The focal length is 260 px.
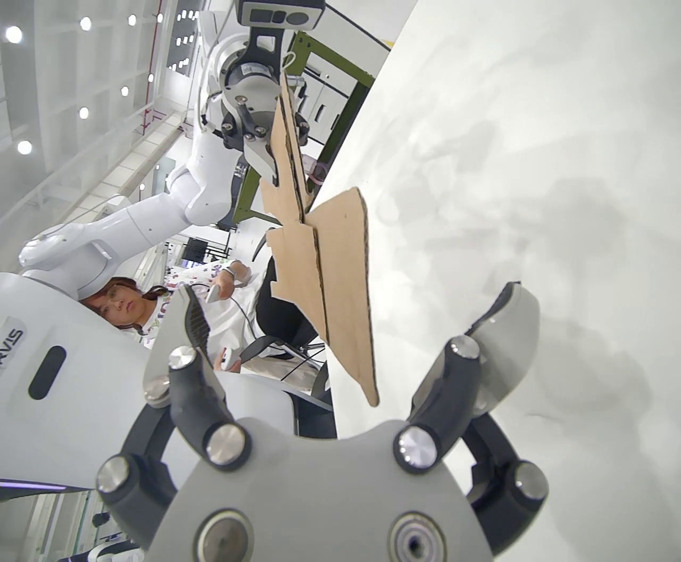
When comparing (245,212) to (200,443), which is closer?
(200,443)

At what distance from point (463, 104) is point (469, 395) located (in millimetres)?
359

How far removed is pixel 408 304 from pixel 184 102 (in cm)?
784.2

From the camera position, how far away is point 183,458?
38.8 centimetres

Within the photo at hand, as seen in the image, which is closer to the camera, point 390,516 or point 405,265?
point 390,516

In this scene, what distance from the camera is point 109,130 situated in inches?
203.29

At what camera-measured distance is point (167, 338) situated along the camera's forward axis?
0.089 meters

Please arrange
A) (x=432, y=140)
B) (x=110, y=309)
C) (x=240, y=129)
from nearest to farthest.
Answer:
(x=240, y=129)
(x=432, y=140)
(x=110, y=309)

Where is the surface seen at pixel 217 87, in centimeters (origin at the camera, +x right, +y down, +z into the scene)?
(-12.9, -20.0, 27.5)

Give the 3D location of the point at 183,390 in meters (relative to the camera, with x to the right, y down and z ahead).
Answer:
(-0.043, 0.036, 0.070)

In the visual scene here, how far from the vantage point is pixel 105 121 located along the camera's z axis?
4.959m

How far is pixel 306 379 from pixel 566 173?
3.212ft

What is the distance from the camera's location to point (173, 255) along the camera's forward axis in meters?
4.753

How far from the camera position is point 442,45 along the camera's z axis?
36.2 centimetres

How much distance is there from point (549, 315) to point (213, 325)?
1016mm

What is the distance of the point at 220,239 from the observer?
502.9 centimetres

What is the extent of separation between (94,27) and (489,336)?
22.787 feet

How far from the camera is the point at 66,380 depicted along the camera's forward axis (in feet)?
0.986

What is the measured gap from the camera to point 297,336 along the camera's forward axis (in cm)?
90.3

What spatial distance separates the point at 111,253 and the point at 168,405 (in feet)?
1.809

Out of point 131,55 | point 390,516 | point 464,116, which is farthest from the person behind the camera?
point 131,55

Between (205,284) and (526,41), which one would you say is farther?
(205,284)

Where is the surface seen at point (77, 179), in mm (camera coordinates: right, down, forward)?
(-4997, -1701, 4633)
